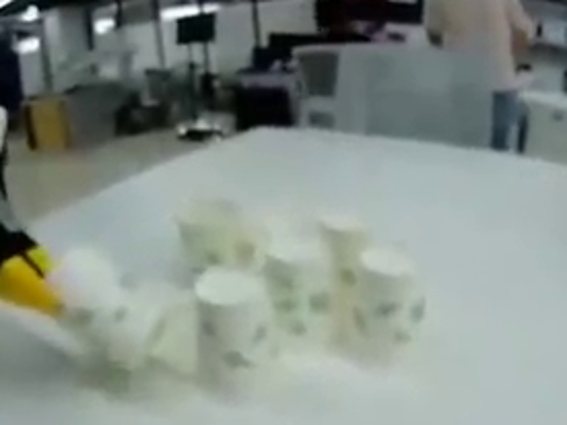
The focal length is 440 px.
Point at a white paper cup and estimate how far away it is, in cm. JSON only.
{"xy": [236, 337], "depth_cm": 29.2}
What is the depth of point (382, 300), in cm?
30.7
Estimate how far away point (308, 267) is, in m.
0.33
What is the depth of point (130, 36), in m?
4.92
